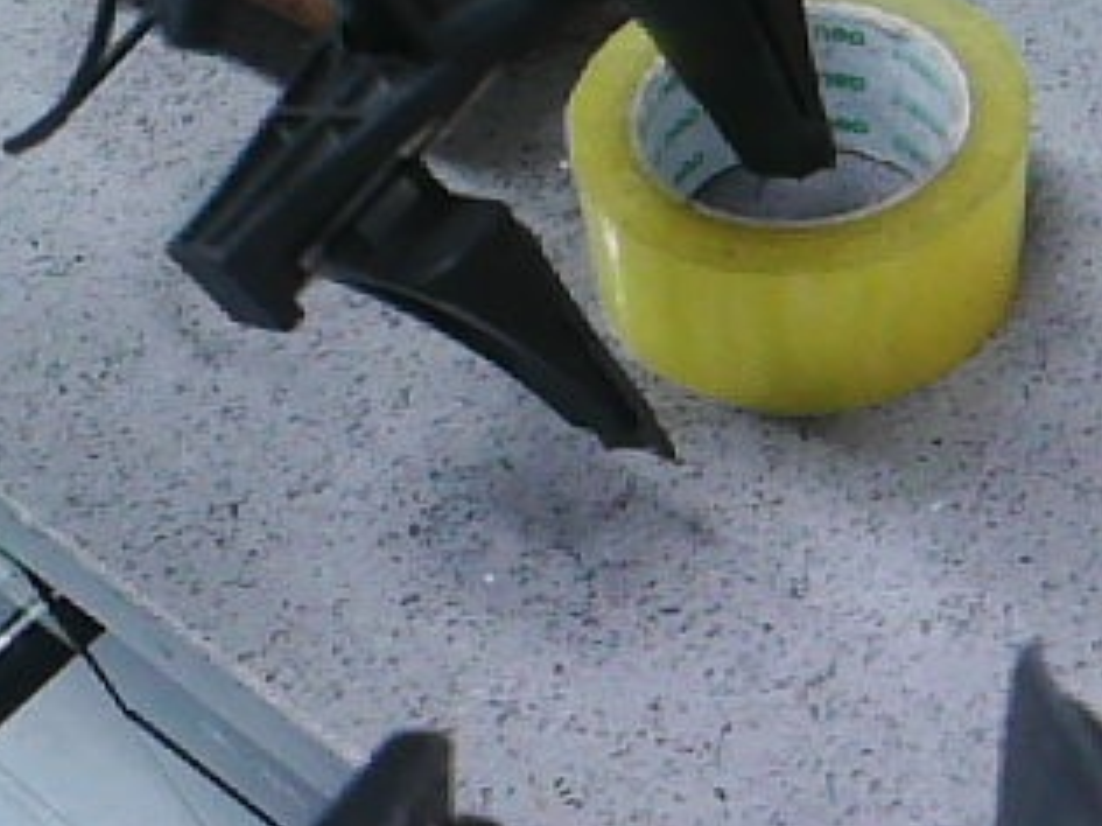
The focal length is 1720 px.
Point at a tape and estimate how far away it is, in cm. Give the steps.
Location: (827, 292)
Endpoints: (590, 238), (1026, 150)
Span in pixels = √((1026 - 590)² + (238 - 150)²) = 445 px
True span ≈ 10.1 cm
Distance from the camera = focal length · true span / span in pixels = 1720 · 10.1 / 445 = 39.0 cm
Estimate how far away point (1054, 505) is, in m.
0.383
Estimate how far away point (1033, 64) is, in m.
0.481
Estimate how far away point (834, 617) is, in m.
0.370
